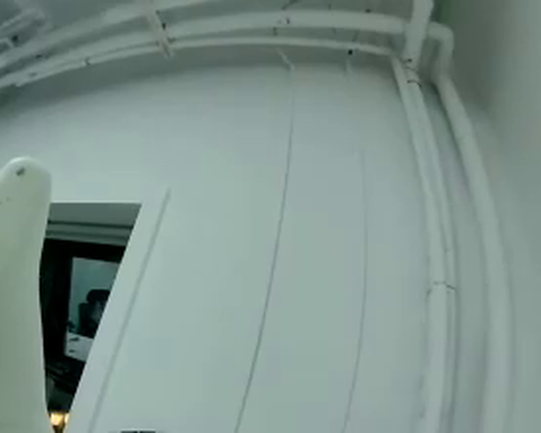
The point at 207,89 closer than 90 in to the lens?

yes

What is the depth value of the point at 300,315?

Roughly 35.2 in.

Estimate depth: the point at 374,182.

It's roughly 44.3 in from the lens.

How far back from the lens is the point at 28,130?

Roughly 55.5 in.

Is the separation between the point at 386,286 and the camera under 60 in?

yes

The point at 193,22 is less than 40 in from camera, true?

no

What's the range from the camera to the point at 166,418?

Roughly 28.3 in.

